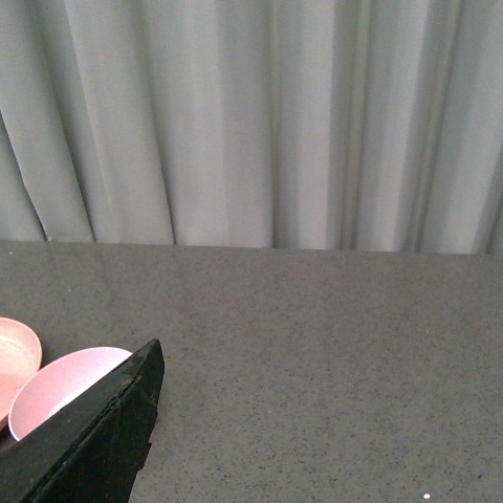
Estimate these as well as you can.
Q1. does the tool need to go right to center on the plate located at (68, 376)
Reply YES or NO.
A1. NO

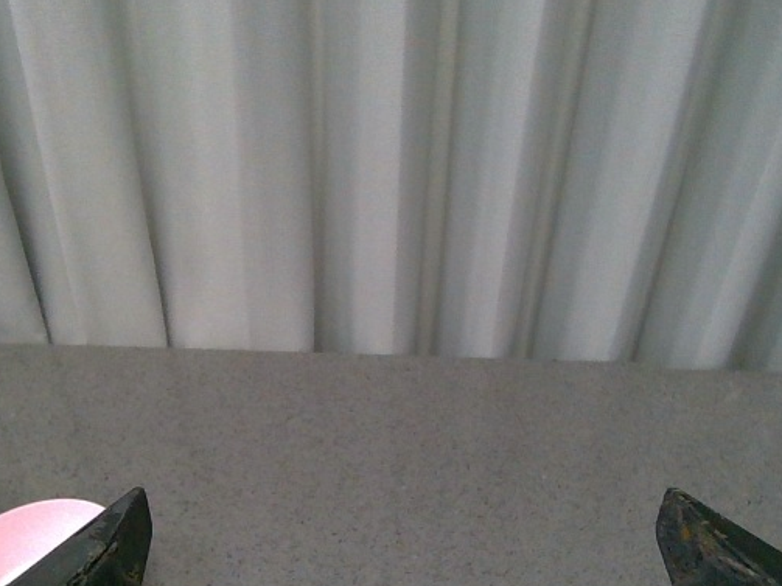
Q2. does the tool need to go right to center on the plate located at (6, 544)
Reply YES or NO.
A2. NO

